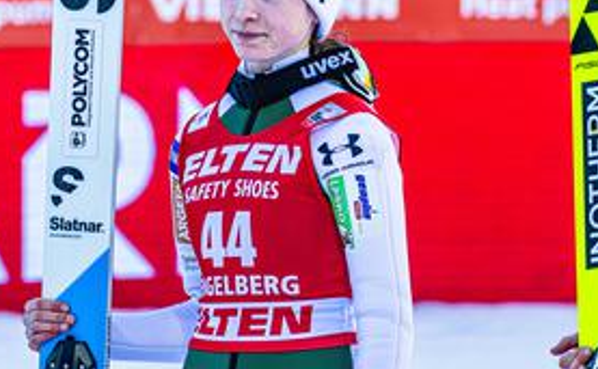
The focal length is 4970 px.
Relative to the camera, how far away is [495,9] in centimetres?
1968

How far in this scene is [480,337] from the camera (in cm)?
1895

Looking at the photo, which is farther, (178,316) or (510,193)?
(510,193)

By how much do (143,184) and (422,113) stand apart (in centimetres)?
120

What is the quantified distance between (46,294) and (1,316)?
32.0 ft

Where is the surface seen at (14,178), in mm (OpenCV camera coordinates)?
(-1099, -25, 19179)

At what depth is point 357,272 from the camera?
854 cm

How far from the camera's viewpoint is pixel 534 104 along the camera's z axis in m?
19.8

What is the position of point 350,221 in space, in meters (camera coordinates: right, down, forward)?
(0.09, 0.06, 8.54)

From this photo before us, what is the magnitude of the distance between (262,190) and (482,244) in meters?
11.2

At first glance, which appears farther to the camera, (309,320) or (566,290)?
(566,290)

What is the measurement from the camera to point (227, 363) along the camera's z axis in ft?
28.8

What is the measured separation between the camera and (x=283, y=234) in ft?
28.5

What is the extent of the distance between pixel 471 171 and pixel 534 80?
1.49 feet

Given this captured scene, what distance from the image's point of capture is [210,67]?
1926 centimetres

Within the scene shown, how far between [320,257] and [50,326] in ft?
2.81

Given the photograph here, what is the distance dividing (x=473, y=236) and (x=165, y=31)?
5.18 feet

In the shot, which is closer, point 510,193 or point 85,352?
point 85,352

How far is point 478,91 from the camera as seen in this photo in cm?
1979

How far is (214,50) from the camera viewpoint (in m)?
19.3

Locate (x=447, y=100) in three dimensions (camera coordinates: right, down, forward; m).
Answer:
(0.59, -0.33, 19.77)
